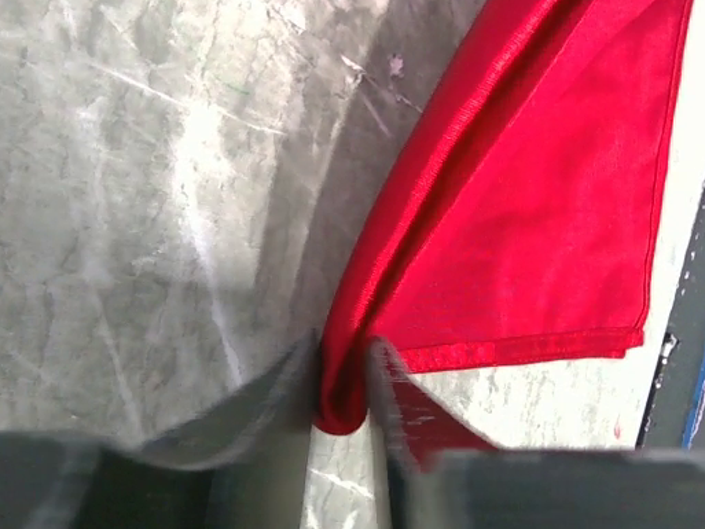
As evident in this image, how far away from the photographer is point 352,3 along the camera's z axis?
166 mm

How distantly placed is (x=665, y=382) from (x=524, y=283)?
0.185m

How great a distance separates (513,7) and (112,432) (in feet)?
0.519

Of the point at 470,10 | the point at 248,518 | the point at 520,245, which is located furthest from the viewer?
the point at 520,245

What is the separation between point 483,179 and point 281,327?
8.0 centimetres

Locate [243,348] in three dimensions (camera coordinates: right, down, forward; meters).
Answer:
(-0.031, 0.024, 0.155)

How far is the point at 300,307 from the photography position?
166mm

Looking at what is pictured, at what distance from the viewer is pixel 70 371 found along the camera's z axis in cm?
12.9

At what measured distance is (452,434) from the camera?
80mm

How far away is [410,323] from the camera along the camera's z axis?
18.6 cm

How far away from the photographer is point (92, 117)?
127 millimetres

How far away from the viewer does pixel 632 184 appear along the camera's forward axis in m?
0.261

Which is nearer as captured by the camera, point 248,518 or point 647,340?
point 248,518

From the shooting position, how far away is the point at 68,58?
0.123m

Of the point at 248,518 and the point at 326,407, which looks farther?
the point at 326,407

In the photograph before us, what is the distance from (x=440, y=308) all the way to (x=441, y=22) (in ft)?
0.328

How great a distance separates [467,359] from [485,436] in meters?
0.046

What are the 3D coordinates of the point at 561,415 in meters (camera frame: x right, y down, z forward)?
(0.105, 0.076, 0.264)

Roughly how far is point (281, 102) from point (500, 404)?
158mm

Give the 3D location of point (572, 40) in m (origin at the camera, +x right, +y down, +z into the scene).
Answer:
(0.073, -0.074, 0.177)

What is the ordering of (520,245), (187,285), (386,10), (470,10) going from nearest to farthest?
(187,285) → (386,10) → (470,10) → (520,245)

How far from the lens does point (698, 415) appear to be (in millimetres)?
361
